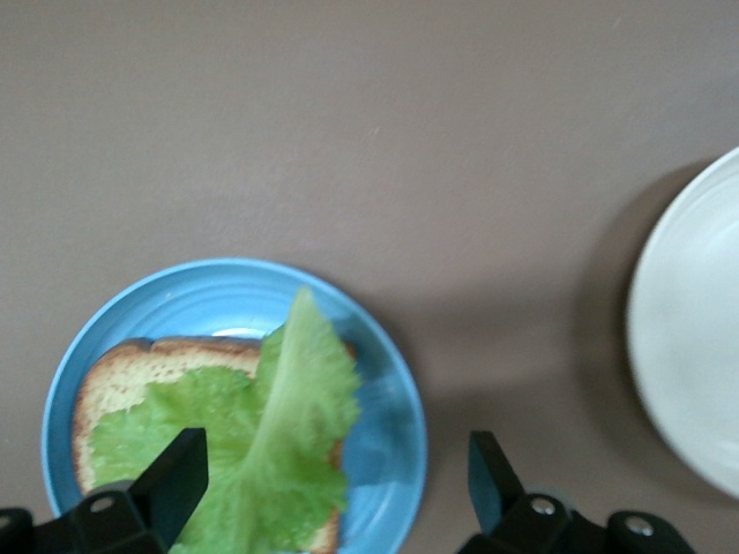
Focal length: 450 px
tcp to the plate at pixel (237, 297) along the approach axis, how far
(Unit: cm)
about 8.3 centimeters
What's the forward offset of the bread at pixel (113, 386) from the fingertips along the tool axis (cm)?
about 6.8 centimeters
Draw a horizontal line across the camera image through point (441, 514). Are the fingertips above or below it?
above
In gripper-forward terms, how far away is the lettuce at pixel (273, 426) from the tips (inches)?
about 1.2 inches
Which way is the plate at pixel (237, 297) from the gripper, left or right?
left
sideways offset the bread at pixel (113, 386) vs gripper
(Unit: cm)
left: 12.3 centimeters
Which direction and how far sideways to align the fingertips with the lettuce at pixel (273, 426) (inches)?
left: 1.3 inches
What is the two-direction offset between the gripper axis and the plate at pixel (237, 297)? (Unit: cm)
left: 6.1 centimeters; up: 4.1 centimeters
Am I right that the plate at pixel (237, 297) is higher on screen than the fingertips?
yes
